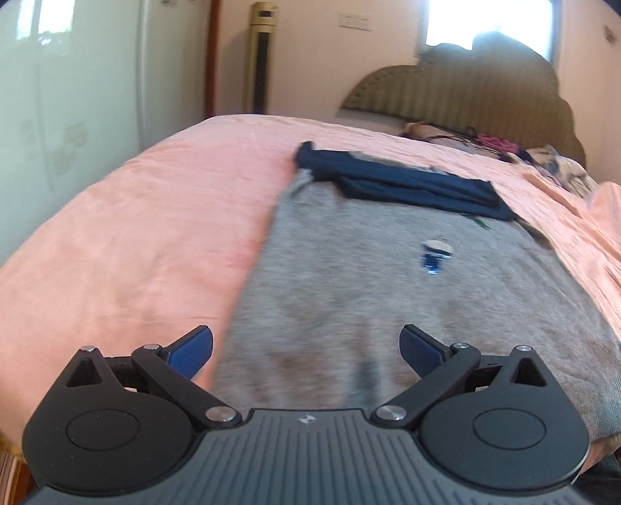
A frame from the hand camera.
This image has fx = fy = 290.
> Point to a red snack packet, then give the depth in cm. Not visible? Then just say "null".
null
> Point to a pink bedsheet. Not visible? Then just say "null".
<136, 253>
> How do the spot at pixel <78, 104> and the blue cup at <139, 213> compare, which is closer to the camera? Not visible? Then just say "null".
null
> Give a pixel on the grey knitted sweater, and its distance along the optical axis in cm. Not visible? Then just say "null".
<388, 295>, 21.8 cm
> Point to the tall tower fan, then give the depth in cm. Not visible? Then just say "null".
<262, 58>, 113.3 cm
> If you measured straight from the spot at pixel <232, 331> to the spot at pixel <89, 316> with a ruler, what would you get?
Approx. 11.2 cm.
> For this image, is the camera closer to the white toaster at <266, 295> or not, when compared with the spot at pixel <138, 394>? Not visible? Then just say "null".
null
